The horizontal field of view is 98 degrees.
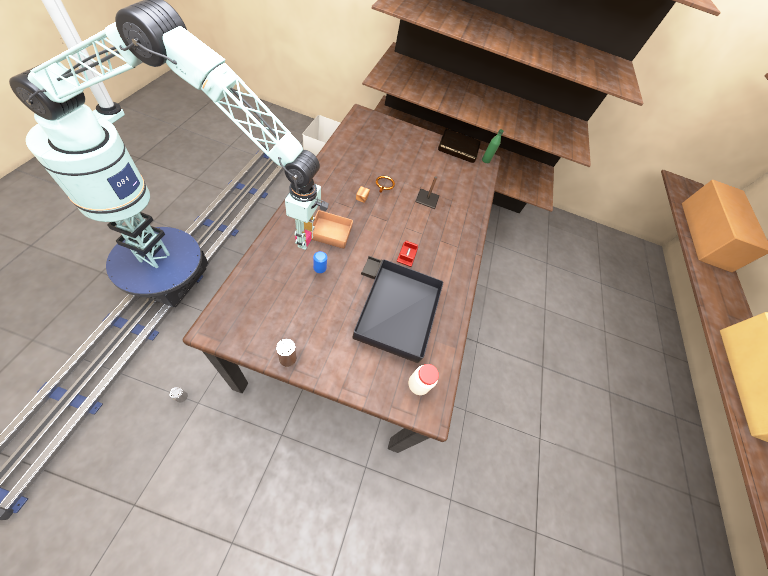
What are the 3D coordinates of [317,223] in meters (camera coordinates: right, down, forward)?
(-0.334, -0.324, 1.662)

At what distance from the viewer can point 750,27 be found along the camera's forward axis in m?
2.007

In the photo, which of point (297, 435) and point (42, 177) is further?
point (42, 177)

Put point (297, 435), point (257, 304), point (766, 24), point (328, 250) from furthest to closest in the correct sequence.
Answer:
1. point (766, 24)
2. point (297, 435)
3. point (328, 250)
4. point (257, 304)

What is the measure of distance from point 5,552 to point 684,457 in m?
3.708

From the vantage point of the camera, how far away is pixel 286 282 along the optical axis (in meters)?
1.462

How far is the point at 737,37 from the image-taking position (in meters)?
2.056

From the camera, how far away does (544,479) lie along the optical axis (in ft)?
6.472

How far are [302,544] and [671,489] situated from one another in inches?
88.58

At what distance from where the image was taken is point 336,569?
1588 millimetres

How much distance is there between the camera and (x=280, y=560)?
156.8 cm

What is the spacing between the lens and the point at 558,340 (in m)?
2.511

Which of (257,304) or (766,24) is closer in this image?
(257,304)

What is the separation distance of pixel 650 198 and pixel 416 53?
2.426 m

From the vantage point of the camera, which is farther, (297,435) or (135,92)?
(135,92)

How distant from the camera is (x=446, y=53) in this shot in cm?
233.3

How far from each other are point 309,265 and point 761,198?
3.433 metres

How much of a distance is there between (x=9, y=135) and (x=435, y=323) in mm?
3226

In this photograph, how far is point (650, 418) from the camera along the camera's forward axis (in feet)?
7.579

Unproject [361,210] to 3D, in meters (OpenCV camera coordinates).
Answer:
(-0.120, -0.414, 1.770)

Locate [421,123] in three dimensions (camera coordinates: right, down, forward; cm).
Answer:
(30.8, -134.9, 271.6)

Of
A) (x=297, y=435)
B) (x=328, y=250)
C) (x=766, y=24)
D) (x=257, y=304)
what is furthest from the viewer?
(x=766, y=24)

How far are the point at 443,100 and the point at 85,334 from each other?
2625mm
